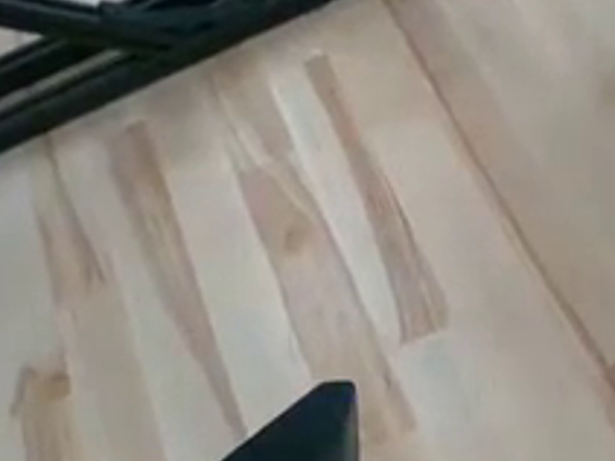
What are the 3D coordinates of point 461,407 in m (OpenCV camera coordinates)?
(0.083, 0.094, 0.498)

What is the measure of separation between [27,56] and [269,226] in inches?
10.00

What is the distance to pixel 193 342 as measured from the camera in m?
0.577

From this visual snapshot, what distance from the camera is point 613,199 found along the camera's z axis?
53.8 centimetres

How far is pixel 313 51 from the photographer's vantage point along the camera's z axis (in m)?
0.684

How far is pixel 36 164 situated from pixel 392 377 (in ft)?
1.061

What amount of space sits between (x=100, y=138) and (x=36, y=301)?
131 millimetres

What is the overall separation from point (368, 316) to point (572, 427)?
0.135 meters

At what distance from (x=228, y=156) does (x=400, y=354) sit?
20.0 cm

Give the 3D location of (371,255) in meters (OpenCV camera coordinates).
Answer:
(0.040, 0.015, 0.570)

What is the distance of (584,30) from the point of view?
24.26 inches

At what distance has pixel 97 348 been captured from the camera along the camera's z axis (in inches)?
23.49

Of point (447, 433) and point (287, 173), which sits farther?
point (287, 173)

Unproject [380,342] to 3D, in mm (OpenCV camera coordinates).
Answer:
(43, 64, 536)

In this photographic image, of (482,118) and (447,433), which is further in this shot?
(482,118)

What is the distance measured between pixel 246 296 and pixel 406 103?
166 millimetres

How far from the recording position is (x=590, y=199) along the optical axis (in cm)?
54.3

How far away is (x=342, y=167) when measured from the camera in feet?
2.019

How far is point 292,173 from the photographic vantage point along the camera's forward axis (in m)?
0.627

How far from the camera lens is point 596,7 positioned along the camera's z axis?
0.625 meters
